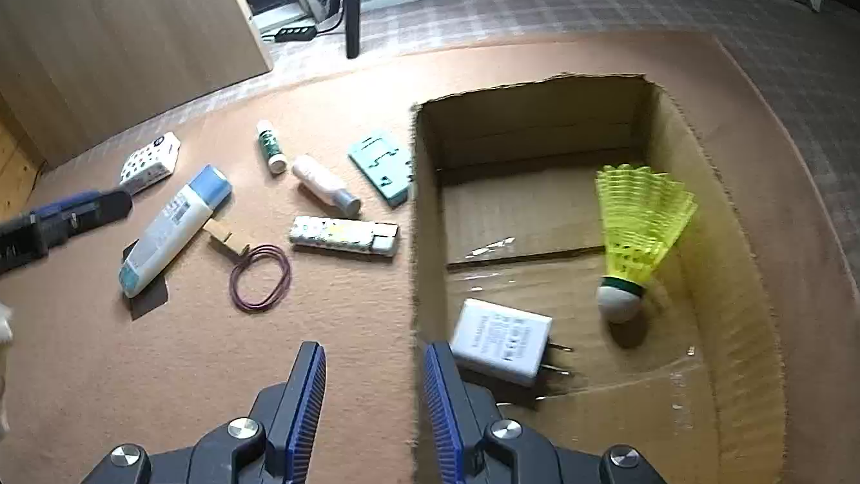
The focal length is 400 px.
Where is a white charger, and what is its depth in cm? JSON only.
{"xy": [500, 339], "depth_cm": 18.6}
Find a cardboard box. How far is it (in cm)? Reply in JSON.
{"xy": [688, 142], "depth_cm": 17.0}
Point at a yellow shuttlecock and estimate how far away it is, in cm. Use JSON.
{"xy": [638, 216], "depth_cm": 17.3}
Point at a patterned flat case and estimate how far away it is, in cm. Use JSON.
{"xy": [343, 235], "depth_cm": 27.1}
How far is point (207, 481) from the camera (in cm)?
6.0
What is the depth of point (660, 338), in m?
0.176
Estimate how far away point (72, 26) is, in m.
0.381
